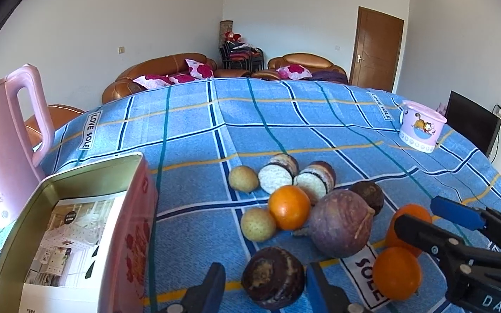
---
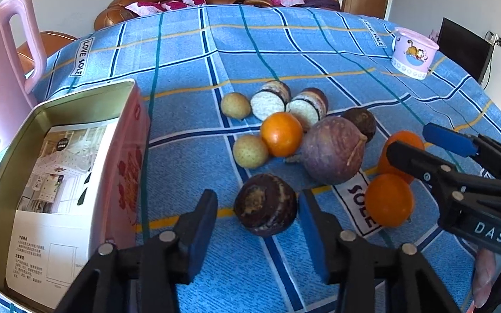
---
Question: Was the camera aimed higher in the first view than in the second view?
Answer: yes

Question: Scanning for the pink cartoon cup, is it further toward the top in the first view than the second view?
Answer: no

